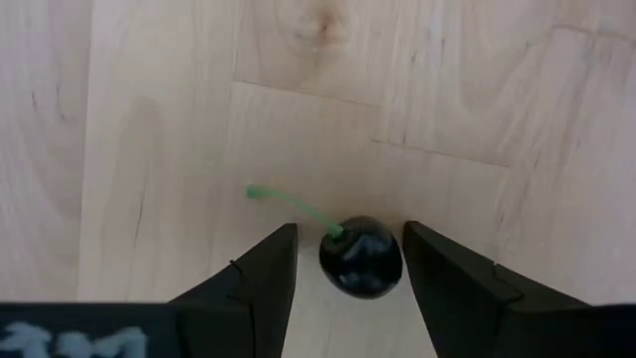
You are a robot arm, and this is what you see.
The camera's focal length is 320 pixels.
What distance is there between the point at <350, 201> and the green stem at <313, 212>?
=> about 0.013 metres
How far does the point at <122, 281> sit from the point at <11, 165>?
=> about 0.054 metres
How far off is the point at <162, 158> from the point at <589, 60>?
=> about 0.136 metres
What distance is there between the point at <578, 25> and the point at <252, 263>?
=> about 0.114 metres
